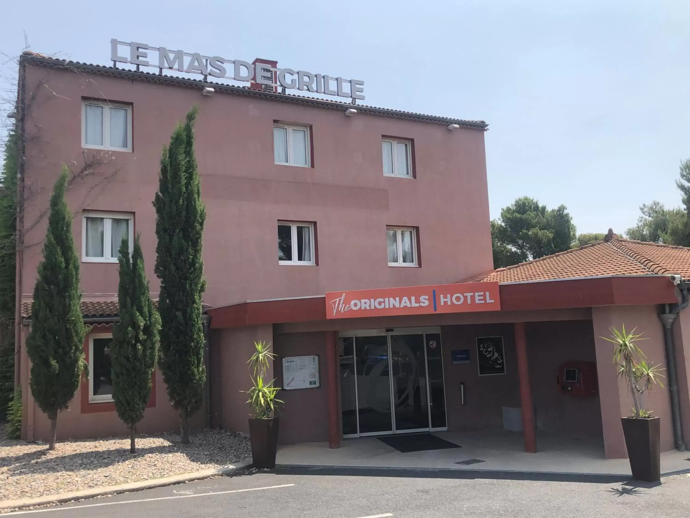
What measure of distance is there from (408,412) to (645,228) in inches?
1135

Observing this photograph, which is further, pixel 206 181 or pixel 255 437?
pixel 206 181

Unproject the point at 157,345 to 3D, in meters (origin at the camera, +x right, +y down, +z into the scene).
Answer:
(-3.83, 1.77, 11.89)

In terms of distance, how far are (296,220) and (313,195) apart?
96 cm

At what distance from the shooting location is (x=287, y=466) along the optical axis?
35.6 ft

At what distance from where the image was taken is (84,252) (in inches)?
571

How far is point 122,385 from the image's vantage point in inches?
444

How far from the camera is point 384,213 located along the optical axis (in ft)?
59.3

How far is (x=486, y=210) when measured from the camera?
19.9 meters

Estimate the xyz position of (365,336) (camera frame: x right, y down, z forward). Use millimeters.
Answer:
(506, 1888, 14133)

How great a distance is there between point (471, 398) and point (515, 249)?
1131 inches

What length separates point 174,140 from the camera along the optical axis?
41.4 ft

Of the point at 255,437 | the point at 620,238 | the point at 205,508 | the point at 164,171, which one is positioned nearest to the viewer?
the point at 205,508

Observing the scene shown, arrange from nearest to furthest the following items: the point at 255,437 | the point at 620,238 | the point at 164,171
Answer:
1. the point at 255,437
2. the point at 164,171
3. the point at 620,238

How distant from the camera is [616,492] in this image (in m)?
8.26

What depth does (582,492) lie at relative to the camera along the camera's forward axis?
8.34m

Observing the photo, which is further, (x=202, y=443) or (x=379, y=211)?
(x=379, y=211)

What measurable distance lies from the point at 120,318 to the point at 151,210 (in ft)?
15.0

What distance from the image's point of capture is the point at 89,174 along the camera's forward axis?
14508 millimetres

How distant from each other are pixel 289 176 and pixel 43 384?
8.63 meters

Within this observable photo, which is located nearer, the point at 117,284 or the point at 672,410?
the point at 672,410

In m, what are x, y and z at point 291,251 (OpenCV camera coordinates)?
(-1.57, -0.22, 16.91)

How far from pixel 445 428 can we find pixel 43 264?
9.81m
